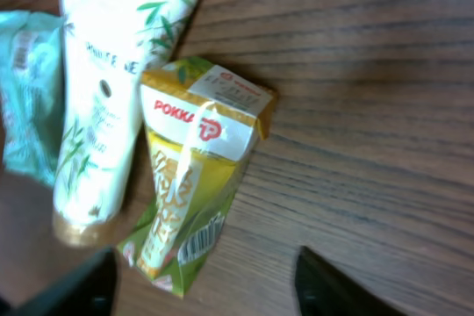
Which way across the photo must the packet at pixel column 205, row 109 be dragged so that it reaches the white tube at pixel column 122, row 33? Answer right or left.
Left
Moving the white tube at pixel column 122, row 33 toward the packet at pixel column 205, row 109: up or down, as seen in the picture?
Down
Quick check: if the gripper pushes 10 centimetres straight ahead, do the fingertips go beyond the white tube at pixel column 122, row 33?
Yes
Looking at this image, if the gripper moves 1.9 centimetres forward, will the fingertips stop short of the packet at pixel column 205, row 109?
Yes
